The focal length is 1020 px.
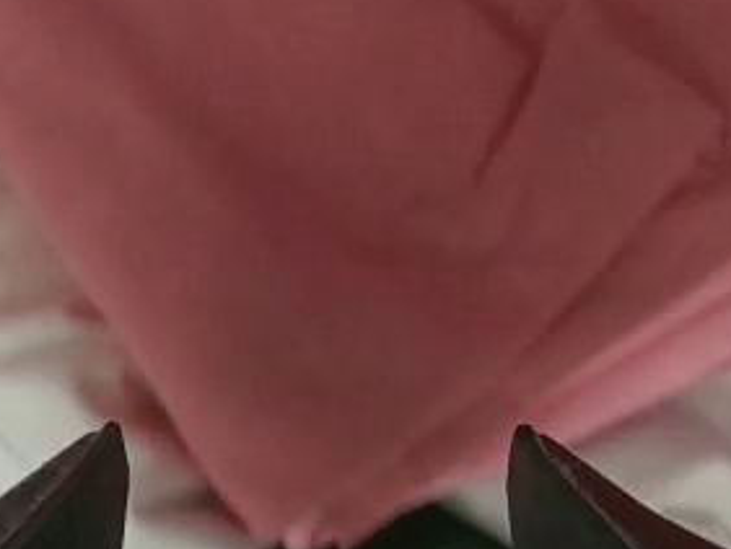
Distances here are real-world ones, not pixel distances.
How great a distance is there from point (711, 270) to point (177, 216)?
10.4 cm

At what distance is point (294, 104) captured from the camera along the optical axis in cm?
19.7

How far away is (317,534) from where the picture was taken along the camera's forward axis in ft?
0.636

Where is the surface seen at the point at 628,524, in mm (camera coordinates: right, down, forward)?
(27, 26, 105)

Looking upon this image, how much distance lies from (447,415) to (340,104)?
0.209 feet

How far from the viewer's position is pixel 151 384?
0.653 feet

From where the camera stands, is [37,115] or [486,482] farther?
[486,482]

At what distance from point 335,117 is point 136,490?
0.084m

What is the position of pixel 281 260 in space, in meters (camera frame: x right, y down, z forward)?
(-0.016, -0.003, 0.193)

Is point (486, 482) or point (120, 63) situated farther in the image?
point (486, 482)

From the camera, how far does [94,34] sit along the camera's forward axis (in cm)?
19.1

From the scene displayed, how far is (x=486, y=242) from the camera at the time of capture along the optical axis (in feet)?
0.651

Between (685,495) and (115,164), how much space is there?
14.0 centimetres

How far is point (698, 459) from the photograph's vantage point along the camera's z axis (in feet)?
0.735

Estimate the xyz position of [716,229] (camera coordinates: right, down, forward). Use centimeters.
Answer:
(6.8, -0.9, 19.9)

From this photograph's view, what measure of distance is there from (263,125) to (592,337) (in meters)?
0.077

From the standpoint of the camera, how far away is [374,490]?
0.197 m

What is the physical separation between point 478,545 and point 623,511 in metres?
0.116

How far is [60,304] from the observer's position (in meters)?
0.224

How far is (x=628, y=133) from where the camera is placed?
197 mm
